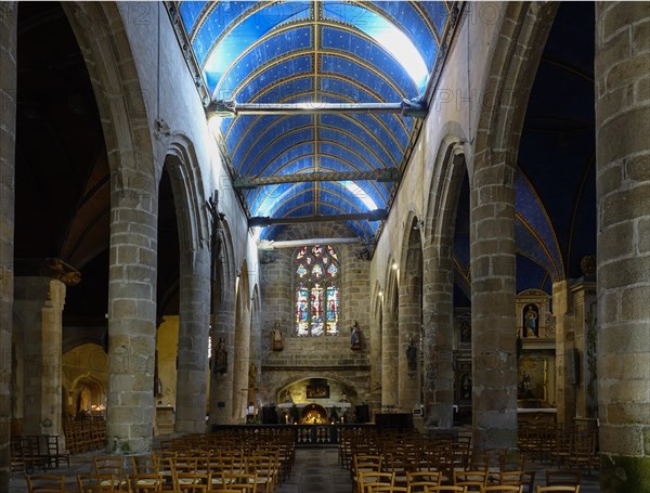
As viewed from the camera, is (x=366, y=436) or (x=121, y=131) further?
(x=366, y=436)

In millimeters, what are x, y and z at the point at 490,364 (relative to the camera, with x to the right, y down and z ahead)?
(2479, 1772, 12672)

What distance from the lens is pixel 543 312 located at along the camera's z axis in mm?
28719

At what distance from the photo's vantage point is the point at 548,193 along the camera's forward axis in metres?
19.0

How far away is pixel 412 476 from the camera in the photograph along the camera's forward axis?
7855 mm

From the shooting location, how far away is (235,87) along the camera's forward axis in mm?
21500

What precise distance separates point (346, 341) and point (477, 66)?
26.3 meters

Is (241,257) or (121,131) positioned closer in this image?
(121,131)

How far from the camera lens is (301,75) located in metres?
23.7

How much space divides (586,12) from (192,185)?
8.81m

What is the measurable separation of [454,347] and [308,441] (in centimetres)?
894

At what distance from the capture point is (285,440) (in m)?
16.2

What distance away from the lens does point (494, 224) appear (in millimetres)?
12891

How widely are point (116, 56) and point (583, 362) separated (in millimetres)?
12898

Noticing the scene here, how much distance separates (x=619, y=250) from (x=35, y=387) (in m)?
14.4

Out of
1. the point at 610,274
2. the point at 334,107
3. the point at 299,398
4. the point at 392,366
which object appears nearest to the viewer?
the point at 610,274

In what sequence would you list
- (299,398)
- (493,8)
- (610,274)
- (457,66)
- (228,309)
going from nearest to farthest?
(610,274) < (493,8) < (457,66) < (228,309) < (299,398)

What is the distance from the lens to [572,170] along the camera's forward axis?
1830cm

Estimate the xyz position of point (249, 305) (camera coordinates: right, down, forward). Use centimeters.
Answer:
(-302, 234, 3384)

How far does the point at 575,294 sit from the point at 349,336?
19.9 metres

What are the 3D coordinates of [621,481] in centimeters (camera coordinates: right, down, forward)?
(215, 171, 614)

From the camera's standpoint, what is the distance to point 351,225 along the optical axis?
40.0m
